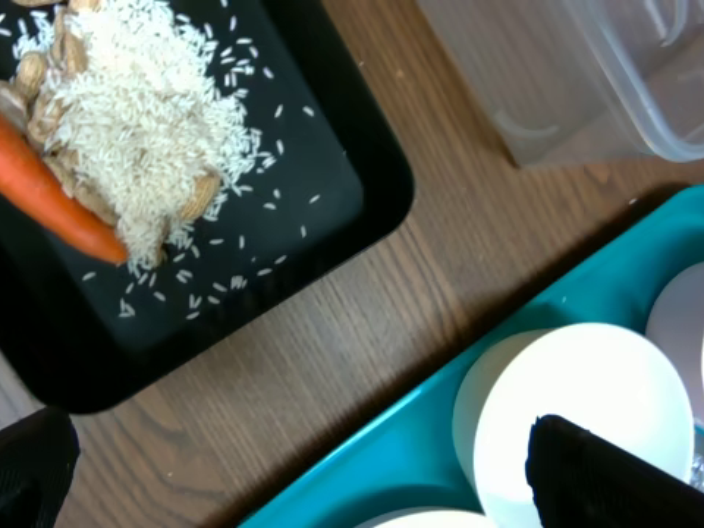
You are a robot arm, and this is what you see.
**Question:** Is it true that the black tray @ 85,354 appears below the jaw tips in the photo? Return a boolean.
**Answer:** False.

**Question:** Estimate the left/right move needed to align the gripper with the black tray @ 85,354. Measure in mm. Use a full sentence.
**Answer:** Lining my fingers up with the black tray @ 85,354 takes a sideways move of 103 millimeters left.

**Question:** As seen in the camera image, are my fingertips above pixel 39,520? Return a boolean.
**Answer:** True.

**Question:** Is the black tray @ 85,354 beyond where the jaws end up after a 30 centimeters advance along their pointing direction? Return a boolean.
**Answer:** False

